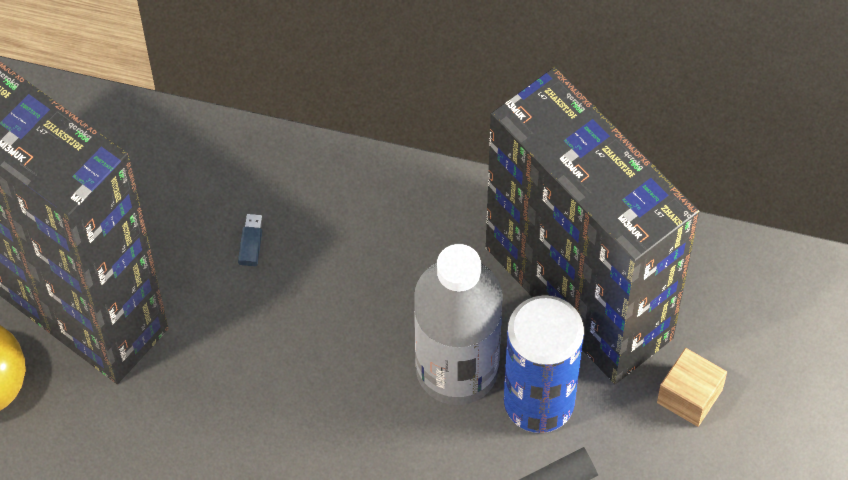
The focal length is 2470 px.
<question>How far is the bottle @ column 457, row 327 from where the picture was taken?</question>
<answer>1.74 metres</answer>
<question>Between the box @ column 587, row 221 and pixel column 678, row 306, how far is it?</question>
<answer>0.16 metres</answer>
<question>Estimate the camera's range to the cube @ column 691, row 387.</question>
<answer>1.82 metres</answer>
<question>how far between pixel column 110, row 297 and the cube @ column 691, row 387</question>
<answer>0.43 metres</answer>
